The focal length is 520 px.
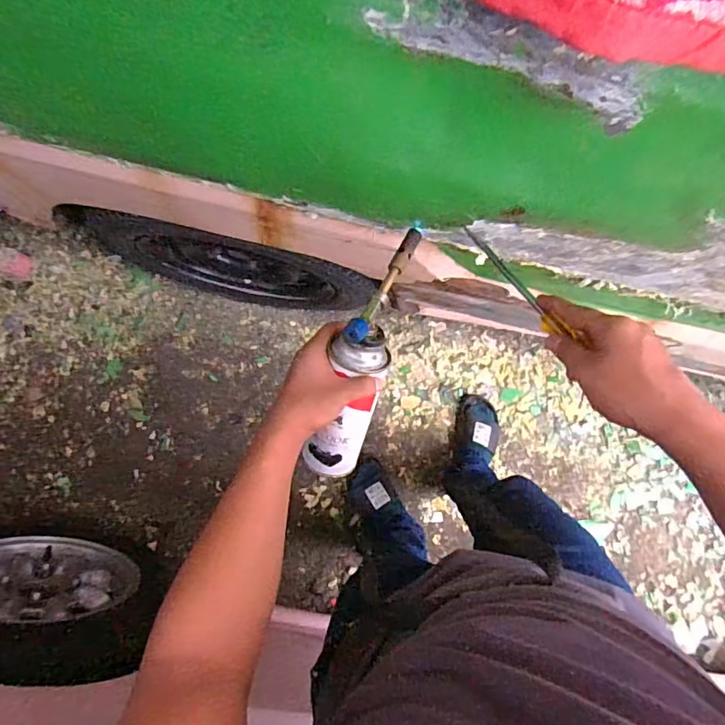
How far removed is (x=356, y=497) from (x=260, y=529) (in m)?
0.83

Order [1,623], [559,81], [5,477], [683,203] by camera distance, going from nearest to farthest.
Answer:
1. [559,81]
2. [683,203]
3. [1,623]
4. [5,477]

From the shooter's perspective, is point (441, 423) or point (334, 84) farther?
point (441, 423)

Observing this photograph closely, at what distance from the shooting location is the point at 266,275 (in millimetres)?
1103

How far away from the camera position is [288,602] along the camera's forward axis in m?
1.22

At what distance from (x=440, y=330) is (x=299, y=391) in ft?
2.83

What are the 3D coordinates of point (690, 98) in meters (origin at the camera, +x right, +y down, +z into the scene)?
(0.186, -0.150, 0.293)

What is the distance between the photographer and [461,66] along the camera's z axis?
301 mm

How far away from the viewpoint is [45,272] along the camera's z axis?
48.24 inches

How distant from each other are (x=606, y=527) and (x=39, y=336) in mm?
1474

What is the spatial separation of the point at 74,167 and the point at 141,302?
722 millimetres

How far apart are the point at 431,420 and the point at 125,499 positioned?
75.8cm

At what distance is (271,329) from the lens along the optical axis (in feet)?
4.22

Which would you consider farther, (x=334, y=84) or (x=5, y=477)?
(x=5, y=477)

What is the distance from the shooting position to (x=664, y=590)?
1.32 m

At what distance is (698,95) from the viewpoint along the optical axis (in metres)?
0.29

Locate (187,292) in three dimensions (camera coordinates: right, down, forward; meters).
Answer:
(-0.428, -0.171, 1.257)

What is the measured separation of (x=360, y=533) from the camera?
1.22m

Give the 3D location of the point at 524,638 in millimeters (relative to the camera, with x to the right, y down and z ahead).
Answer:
(97, 164, 307)

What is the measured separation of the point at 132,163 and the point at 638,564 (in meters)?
1.43

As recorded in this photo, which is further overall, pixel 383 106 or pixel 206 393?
pixel 206 393

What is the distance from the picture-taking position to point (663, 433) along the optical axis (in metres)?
0.35

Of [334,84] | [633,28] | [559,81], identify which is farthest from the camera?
[334,84]
